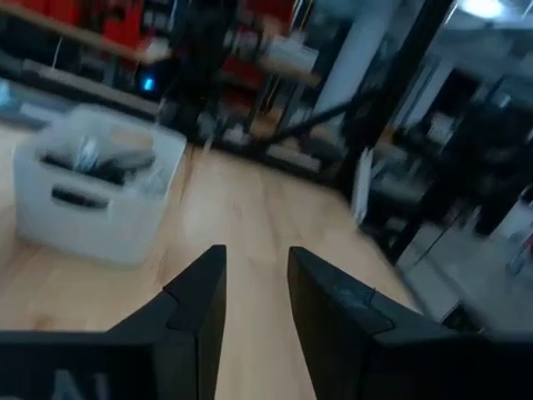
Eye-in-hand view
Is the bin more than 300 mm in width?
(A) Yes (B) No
B
